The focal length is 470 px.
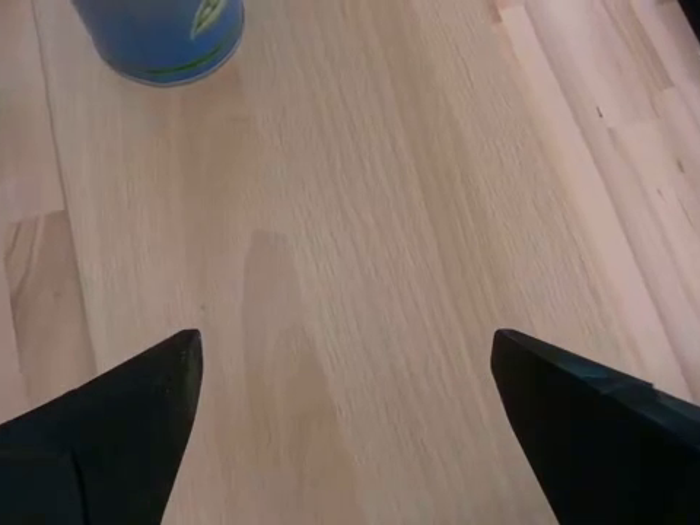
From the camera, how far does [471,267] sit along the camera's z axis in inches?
13.73

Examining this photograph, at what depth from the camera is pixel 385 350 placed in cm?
17.9

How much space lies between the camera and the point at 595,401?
0.078 meters

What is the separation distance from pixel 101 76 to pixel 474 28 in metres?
0.302

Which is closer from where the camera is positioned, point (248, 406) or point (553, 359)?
point (553, 359)

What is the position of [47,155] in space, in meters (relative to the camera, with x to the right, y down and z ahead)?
(-0.223, -0.079, 0.329)

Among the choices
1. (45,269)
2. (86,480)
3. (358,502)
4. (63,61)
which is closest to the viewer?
(86,480)

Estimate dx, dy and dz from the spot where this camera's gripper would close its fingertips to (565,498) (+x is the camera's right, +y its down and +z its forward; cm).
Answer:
(3.7, 2.2, -2.3)

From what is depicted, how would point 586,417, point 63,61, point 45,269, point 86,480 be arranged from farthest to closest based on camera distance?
1. point 63,61
2. point 45,269
3. point 586,417
4. point 86,480

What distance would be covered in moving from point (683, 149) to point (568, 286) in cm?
15.5

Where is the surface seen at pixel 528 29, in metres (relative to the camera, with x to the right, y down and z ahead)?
(0.147, -0.193, 0.405)

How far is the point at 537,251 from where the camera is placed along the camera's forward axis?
0.358 m

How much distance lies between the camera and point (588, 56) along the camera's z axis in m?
0.406

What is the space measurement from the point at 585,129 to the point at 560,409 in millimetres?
360

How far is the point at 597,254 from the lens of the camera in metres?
0.363

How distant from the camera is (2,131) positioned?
1.081 feet

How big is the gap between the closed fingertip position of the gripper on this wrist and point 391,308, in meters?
0.075

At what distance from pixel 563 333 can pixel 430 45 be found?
24.5cm

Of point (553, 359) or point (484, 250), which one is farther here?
point (484, 250)

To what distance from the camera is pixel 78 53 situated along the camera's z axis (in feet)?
1.153

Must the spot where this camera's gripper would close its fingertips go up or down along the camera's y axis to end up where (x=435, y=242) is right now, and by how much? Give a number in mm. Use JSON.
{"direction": "up", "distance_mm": 27}

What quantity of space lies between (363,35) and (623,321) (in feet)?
0.906

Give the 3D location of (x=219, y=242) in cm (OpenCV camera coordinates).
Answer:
(-5.1, -0.8, 18.0)

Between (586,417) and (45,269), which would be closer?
(586,417)

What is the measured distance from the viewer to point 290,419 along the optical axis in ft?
0.552

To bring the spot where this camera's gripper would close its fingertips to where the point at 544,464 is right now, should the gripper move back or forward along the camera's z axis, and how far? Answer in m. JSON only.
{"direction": "back", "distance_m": 0.017}
